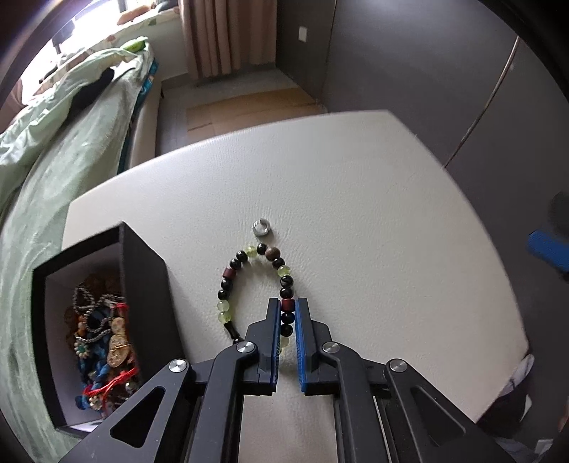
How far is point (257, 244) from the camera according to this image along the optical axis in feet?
0.499

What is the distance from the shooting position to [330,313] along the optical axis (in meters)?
0.135

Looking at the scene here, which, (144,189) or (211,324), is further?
(144,189)

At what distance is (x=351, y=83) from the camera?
0.677 metres

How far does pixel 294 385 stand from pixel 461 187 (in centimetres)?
62.8

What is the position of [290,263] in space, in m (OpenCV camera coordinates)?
(0.003, 0.011, 0.149)

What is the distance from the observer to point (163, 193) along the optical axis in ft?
0.554

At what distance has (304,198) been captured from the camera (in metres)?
0.171

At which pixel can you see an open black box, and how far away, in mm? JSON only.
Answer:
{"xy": [142, 281], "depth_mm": 98}

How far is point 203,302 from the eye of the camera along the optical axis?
5.29 inches

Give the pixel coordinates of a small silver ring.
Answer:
(261, 228)

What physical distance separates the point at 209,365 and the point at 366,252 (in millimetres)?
127

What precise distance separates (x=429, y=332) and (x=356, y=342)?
0.061 metres

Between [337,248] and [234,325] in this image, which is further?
[337,248]

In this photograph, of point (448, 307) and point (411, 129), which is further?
point (411, 129)

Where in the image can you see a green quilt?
(53, 142)

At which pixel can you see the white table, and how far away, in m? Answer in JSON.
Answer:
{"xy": [356, 199], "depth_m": 0.172}

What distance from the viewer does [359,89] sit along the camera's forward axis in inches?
25.68

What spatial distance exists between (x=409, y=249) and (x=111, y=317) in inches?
8.48

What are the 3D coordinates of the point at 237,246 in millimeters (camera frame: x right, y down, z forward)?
(-34, 0, 152)

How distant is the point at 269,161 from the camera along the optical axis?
7.33 inches
